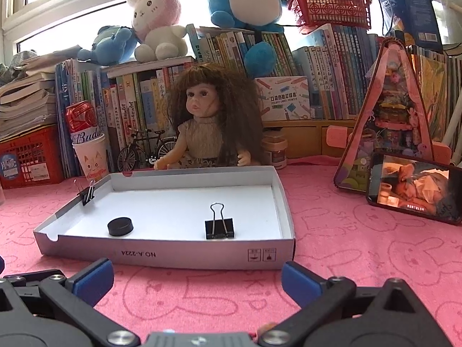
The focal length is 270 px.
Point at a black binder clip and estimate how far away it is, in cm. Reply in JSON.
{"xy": [216, 229], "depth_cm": 31.8}
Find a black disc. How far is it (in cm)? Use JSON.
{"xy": [120, 226], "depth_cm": 33.8}
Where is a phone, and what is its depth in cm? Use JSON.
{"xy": [416, 186], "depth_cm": 29.4}
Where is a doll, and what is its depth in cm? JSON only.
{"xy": [214, 113], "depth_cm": 48.2}
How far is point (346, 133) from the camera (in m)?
0.400
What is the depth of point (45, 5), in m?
0.632
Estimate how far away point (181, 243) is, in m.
0.251
